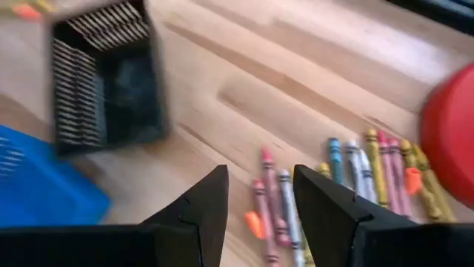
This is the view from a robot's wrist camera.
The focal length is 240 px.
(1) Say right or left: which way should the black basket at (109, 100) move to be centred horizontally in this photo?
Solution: right
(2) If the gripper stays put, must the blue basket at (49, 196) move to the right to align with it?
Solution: yes
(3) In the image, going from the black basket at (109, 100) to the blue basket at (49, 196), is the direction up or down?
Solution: down
